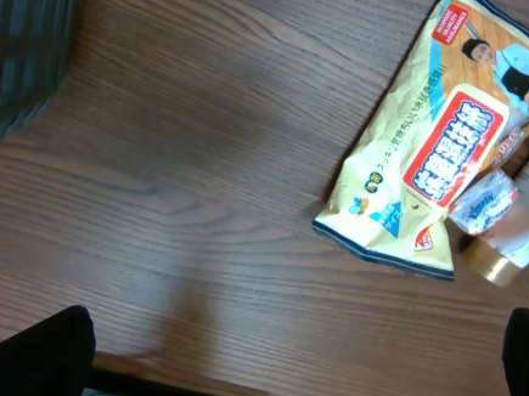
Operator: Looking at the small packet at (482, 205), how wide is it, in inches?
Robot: Around 1.5in across.
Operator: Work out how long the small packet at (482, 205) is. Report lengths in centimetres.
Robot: My estimate is 5.9cm.
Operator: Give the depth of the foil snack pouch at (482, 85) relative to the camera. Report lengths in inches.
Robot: 12.7in.
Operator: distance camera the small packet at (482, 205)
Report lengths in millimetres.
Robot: Roughly 341mm.
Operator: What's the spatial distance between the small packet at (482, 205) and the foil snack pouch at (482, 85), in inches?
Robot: Best guess: 4.0in.
